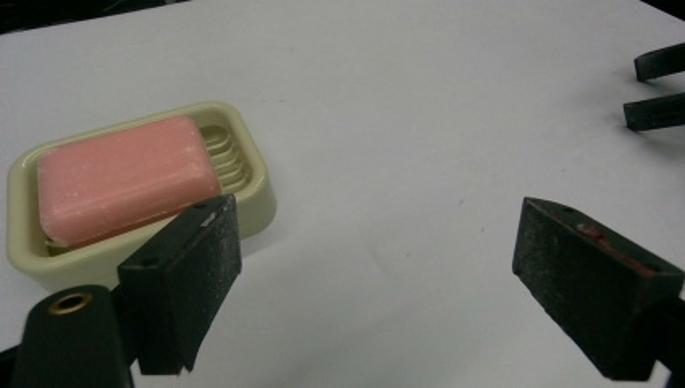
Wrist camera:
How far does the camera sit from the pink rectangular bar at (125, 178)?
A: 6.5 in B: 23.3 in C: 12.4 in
A
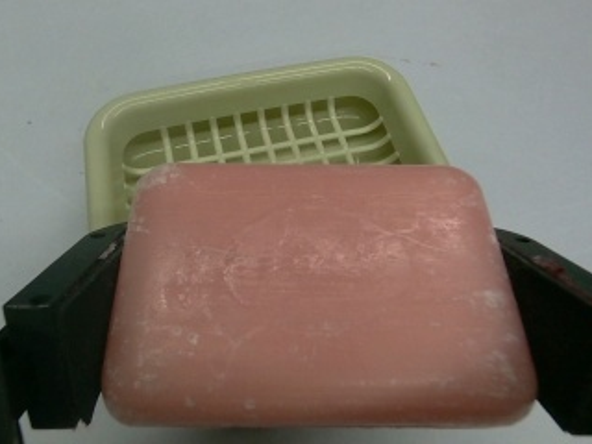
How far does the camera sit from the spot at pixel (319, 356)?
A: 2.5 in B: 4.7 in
A
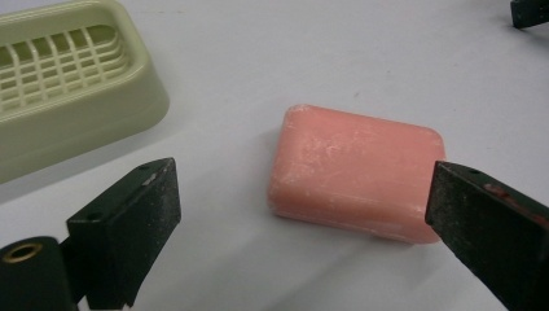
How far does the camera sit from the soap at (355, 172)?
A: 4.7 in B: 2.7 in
A
